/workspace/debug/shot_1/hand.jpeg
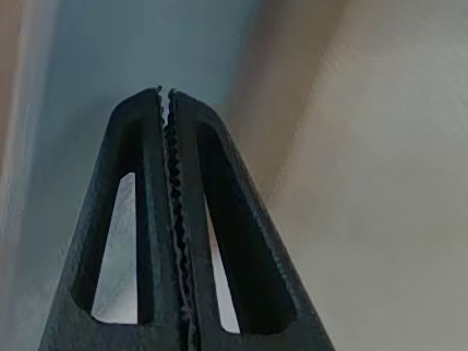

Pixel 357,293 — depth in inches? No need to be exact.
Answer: 9
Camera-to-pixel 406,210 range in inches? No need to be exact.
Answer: 8
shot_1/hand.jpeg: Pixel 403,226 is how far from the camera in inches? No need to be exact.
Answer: 8
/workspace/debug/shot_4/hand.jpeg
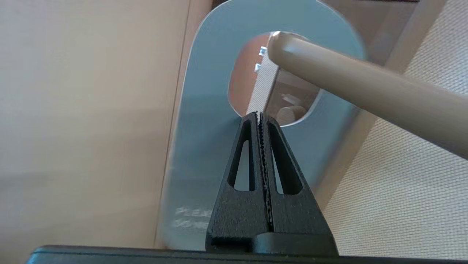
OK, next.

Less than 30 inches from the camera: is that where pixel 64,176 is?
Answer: yes
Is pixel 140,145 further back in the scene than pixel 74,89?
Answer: yes
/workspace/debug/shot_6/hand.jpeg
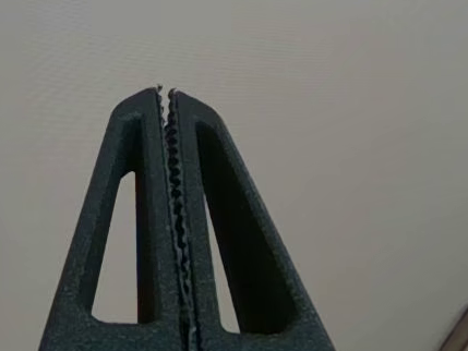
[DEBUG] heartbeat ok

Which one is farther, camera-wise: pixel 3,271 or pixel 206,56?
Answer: pixel 3,271
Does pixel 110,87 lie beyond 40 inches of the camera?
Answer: no
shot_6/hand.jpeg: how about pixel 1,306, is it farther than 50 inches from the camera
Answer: no
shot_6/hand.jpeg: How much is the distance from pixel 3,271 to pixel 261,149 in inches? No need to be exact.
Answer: 10
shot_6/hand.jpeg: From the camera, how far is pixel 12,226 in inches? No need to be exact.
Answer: 23
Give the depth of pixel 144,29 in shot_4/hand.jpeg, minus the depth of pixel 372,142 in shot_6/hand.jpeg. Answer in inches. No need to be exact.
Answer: -7
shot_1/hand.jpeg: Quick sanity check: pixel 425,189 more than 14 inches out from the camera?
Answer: no
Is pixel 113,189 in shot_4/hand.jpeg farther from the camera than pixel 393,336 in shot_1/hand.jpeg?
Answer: yes
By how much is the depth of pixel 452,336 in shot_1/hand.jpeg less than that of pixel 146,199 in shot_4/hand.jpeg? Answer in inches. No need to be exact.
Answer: 16
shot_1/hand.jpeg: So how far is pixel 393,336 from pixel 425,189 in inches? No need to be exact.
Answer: 2
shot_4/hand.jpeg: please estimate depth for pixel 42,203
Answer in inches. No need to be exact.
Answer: 19
